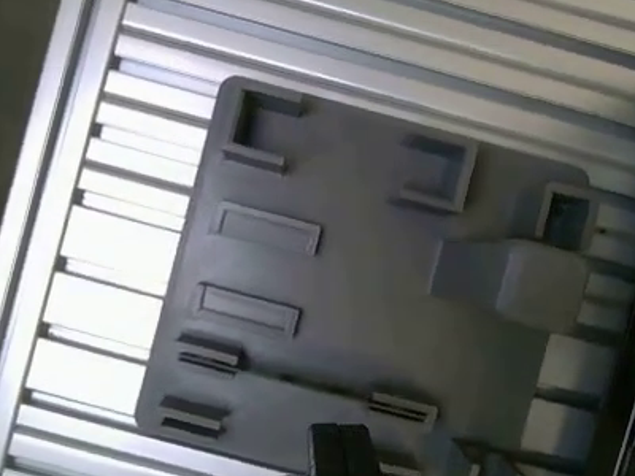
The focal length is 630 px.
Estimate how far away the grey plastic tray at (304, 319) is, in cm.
35.9
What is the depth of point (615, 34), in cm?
35.9
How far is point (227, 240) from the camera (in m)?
0.35
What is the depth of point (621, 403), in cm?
34.6
